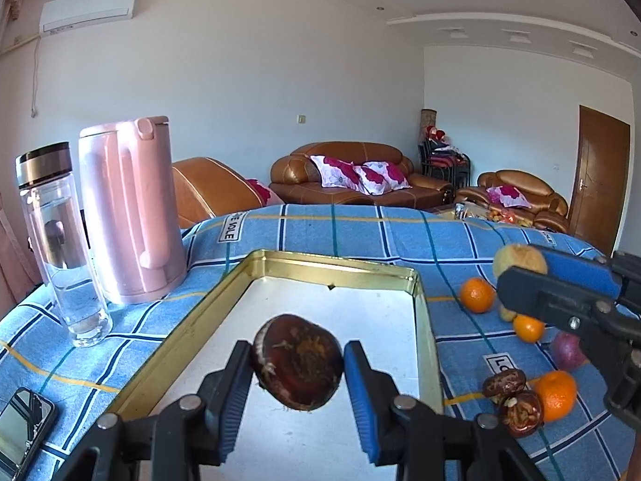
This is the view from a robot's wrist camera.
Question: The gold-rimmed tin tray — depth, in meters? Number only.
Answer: 0.220

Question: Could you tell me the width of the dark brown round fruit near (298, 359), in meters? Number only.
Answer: 0.040

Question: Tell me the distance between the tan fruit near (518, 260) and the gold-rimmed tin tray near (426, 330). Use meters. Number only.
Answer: 0.139

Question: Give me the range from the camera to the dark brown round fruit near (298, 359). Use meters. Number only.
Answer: 0.108

